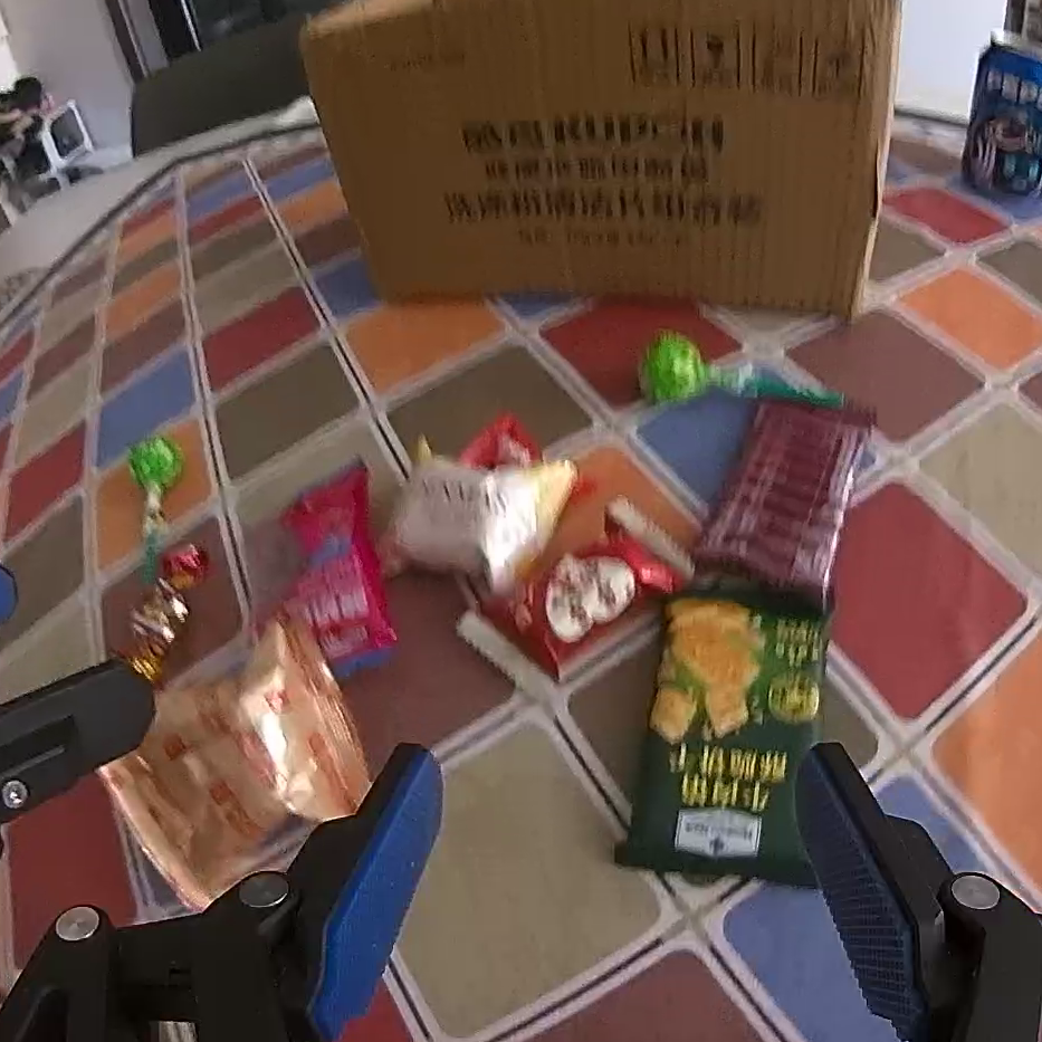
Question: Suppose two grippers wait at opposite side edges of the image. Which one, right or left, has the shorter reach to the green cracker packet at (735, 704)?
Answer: Right.

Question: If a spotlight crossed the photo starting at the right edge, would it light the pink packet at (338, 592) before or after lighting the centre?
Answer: After.

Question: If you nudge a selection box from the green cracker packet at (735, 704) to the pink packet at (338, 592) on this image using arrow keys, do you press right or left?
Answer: Left.

